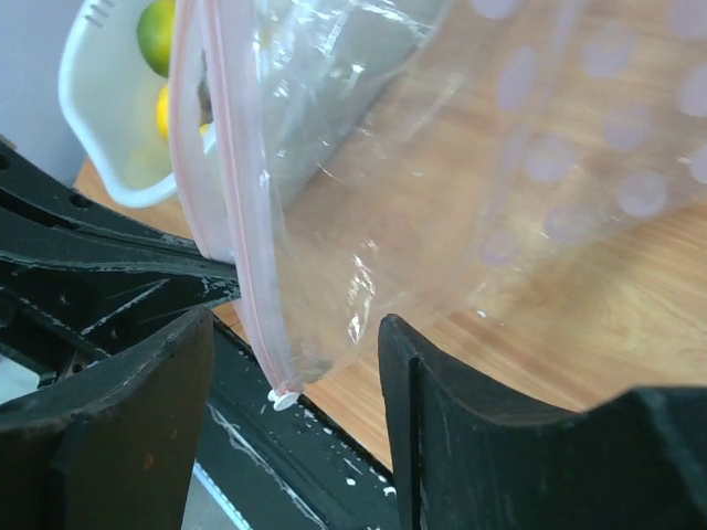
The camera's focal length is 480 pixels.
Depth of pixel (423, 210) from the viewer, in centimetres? Depth: 38.8 cm.
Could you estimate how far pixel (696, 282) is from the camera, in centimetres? Around 29.3 cm.
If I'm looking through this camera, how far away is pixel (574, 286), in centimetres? The camera is 32.4 cm from pixel (574, 286).
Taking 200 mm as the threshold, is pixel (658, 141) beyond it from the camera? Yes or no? Yes
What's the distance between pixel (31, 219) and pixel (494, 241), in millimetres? That's roughly 291 mm.
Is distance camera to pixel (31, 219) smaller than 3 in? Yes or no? No
